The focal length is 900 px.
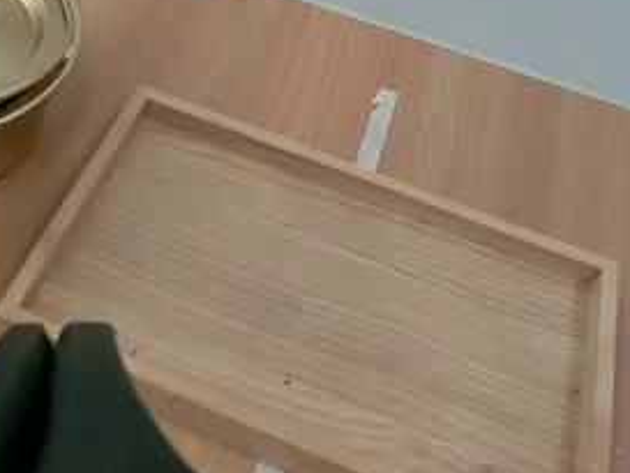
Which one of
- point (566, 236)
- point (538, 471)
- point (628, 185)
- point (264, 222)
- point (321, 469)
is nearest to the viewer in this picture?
point (321, 469)

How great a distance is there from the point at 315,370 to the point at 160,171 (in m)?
0.129

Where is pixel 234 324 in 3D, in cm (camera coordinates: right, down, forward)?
(-3.8, 3.9, 41.7)

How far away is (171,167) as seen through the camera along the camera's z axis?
1.520 feet

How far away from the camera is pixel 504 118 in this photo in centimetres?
55.8

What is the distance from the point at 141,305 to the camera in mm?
411

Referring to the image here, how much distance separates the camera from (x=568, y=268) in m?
0.477

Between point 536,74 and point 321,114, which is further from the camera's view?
point 536,74

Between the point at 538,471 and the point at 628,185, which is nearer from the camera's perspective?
the point at 538,471

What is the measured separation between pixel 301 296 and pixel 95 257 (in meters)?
0.099

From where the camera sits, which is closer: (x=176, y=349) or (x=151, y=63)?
(x=176, y=349)

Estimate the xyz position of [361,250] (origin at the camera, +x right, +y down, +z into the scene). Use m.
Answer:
(0.021, 0.006, 0.461)

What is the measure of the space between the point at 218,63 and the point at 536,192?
195mm

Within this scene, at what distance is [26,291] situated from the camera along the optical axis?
0.383 m

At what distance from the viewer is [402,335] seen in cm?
43.6

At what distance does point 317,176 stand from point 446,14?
6.48 inches

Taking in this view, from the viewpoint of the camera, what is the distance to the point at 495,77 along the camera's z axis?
579 mm

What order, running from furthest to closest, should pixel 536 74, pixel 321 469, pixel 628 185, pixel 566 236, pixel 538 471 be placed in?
pixel 536 74
pixel 628 185
pixel 566 236
pixel 538 471
pixel 321 469

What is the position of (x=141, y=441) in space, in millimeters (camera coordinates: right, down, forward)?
(-17, 19, 86)

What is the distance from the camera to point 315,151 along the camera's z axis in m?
0.473

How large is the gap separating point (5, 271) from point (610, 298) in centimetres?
28.8

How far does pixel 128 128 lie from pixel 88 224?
0.188ft

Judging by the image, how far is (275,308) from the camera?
0.428 m
